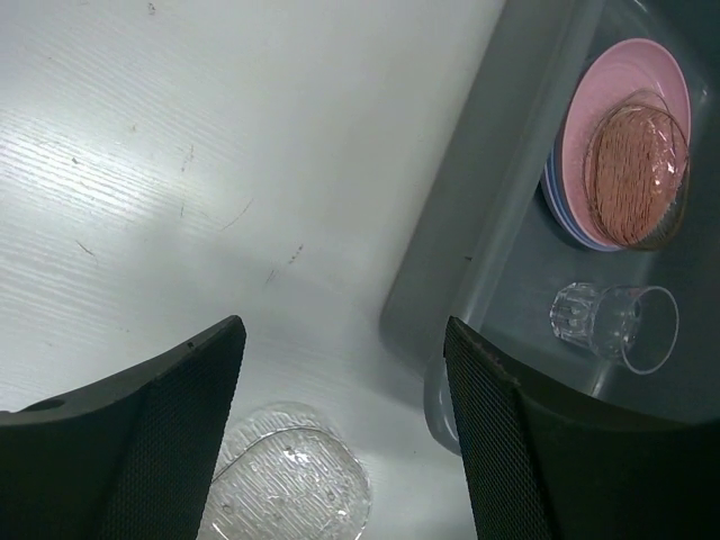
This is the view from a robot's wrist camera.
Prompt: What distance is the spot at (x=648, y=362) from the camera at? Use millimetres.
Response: 485 millimetres

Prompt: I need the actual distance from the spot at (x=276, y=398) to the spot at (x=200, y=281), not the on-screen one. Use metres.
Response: 0.115 metres

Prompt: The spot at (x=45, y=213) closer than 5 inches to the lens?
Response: nope

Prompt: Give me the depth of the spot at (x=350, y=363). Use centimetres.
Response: 38.9 centimetres

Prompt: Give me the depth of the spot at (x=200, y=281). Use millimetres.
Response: 331 millimetres

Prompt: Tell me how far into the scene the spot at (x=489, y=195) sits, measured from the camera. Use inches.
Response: 11.7 inches

